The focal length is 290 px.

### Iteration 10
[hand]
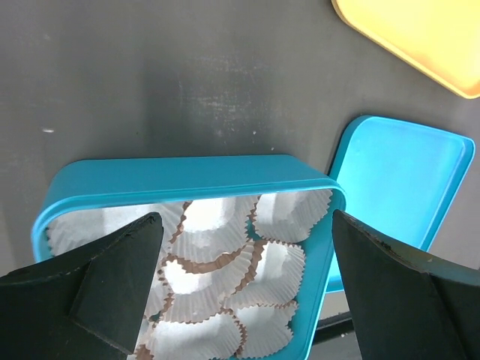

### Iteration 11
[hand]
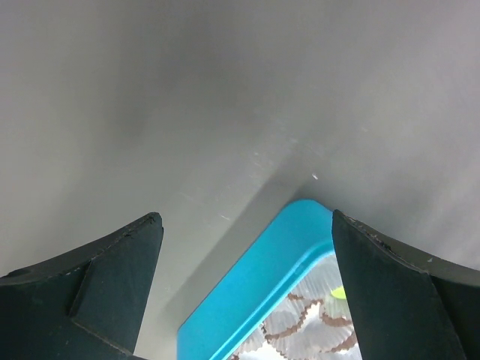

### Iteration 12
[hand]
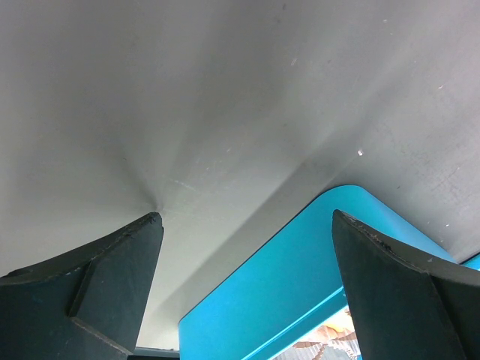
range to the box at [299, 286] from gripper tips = 0.05 m
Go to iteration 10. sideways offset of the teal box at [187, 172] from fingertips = Left: 0.03 m
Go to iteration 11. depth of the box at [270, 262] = 0.20 m
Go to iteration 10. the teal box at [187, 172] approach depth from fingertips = 0.03 m
